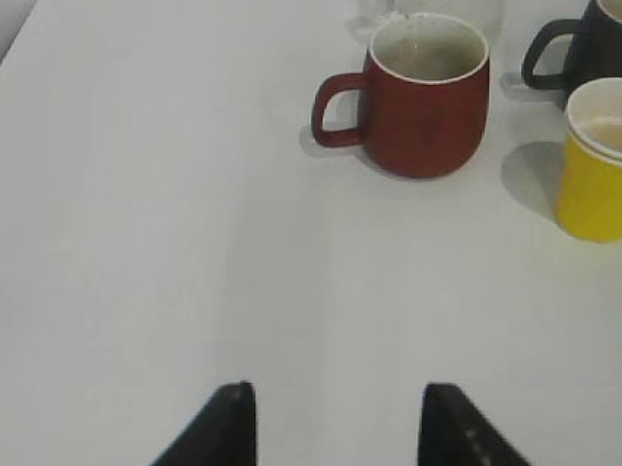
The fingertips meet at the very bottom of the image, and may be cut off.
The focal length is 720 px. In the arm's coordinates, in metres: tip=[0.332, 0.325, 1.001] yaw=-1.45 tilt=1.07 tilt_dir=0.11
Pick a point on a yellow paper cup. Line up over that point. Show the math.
Yellow paper cup: pixel (619, 161)
Spot straight below the gripper: below the picture
Error right in the picture ≈ 0.164 m
Error up in the picture ≈ 0.244 m
Picture right, in the arm's axes = (cos(yaw), sin(yaw)) = (cos(-1.45), sin(-1.45)) = (0.121, -0.993)
Picture up, in the arm's axes = (-sin(yaw), cos(yaw)) = (0.993, 0.121)
Move = error right × picture right + error up × picture up = 0.164 × (0.121, -0.993) + 0.244 × (0.993, 0.121) = (0.262, -0.133) m
Target = tip + move = (0.332, 0.325) + (0.262, -0.133) = (0.594, 0.192) m
Length of the move = √(0.262² + (-0.133)²) = 0.294 m
Lined up before the move (within 0.02 m)? 0.294 ≥ 0.02, so no
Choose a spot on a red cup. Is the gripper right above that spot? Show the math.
Red cup: pixel (415, 95)
Spot straight below the gripper: below the picture
Error right in the picture ≈ 0.058 m
Error up in the picture ≈ 0.309 m
Picture right, in the arm's axes = (cos(yaw), sin(yaw)) = (cos(-1.45), sin(-1.45)) = (0.121, -0.993)
Picture up, in the arm's axes = (-sin(yaw), cos(yaw)) = (0.993, 0.121)
Move = error right × picture right + error up × picture up = 0.058 × (0.121, -0.993) + 0.309 × (0.993, 0.121) = (0.314, -0.020) m
Target = tip + move = (0.332, 0.325) + (0.314, -0.020) = (0.646, 0.305) m
Length of the move = √(0.314² + (-0.020)²) = 0.315 m
Lined up (within 0.02 m)? 0.315 ≥ 0.02, so no
